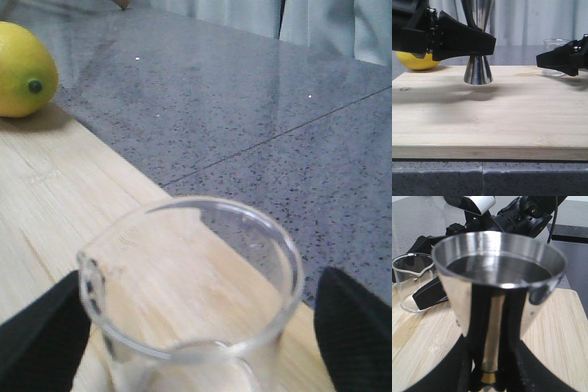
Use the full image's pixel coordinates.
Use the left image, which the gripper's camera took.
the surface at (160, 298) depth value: 15.8 centimeters
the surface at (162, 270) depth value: 16.8 centimeters
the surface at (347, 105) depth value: 36.0 centimeters
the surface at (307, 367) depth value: 13.3 centimeters
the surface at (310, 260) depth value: 19.9 centimeters
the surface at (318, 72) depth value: 43.4 centimeters
